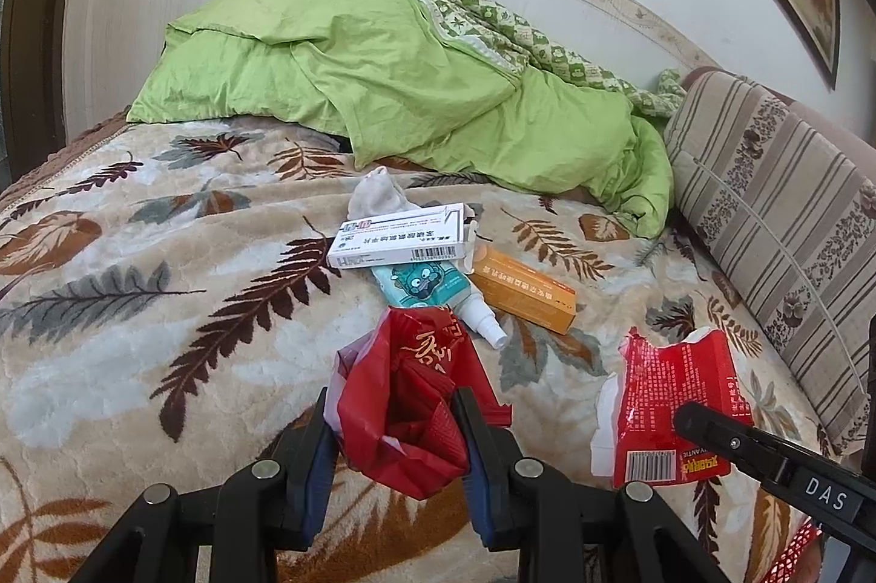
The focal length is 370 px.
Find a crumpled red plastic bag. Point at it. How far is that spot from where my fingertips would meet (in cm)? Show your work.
Where the fingertips would meet: at (397, 398), depth ≈ 13.1 cm
Crumpled red plastic bag: at (406, 382), depth ≈ 10.5 cm
Forward = object depth − fingertip depth = 10.5 − 13.1 = -2.6 cm
Right of the fingertips ≈ 0.3 cm
Down from the fingertips ≈ -1.2 cm
Distance = √(forward² + right² + down²) = √((-2.6)² + 0.3² + (-1.2)²) = 2.9 cm
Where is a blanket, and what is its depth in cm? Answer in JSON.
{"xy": [127, 322], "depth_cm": 20.5}
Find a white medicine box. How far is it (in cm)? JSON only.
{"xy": [400, 237], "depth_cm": 28.8}
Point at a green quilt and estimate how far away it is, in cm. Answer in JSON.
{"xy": [400, 74], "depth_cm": 48.8}
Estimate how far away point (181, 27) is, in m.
0.507
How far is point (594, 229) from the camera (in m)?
0.543
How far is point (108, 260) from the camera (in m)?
0.241
